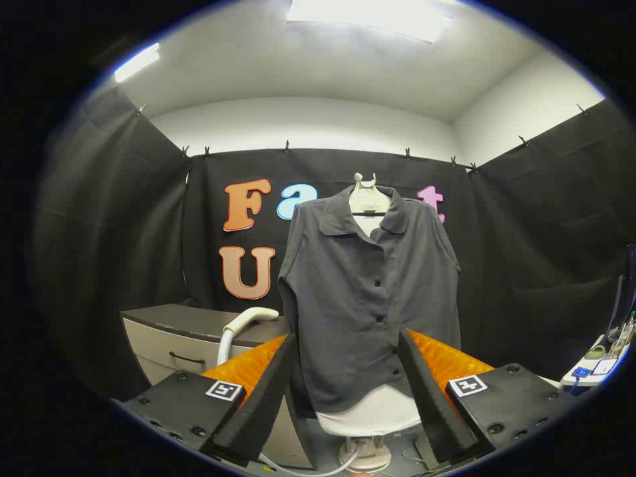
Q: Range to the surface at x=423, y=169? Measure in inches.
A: 48.0 inches
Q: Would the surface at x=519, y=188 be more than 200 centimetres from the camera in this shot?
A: no
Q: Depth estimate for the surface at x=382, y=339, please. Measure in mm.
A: 421 millimetres
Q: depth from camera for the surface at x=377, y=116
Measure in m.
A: 2.040 metres
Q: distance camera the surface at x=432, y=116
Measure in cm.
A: 210.2 centimetres
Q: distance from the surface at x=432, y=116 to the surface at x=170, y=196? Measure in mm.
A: 2978 millimetres
